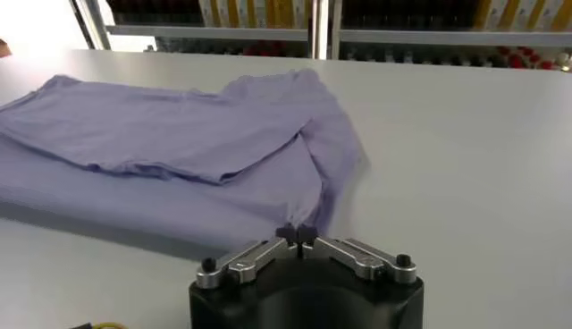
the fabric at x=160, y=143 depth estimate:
14.9 inches
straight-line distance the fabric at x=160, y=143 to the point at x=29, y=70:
20.2 inches
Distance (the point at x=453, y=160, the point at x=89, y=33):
57.7 inches
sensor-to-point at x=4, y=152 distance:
14.8 inches
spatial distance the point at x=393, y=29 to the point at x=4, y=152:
42.0 inches
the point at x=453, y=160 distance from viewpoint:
13.3 inches
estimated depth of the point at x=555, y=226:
10.2 inches
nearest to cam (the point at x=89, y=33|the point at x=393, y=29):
the point at x=393, y=29
